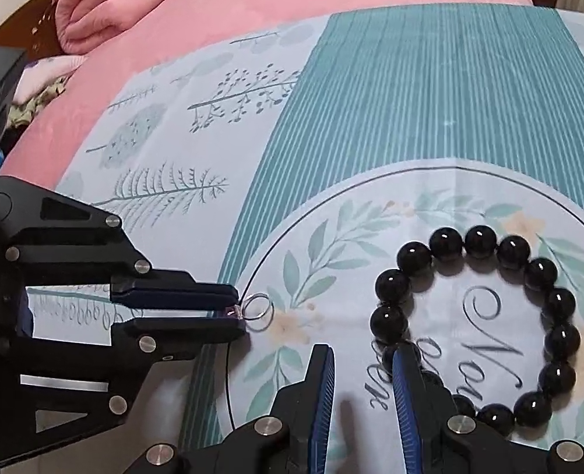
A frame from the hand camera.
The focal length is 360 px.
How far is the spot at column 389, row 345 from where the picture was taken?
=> 13.8 centimeters
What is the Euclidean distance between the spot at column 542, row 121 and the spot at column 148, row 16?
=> 173.7 centimeters
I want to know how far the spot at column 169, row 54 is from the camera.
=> 81.4 centimeters
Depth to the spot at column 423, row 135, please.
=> 19.5 centimeters
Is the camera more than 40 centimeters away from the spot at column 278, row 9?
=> yes
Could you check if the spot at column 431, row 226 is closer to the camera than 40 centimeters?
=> yes
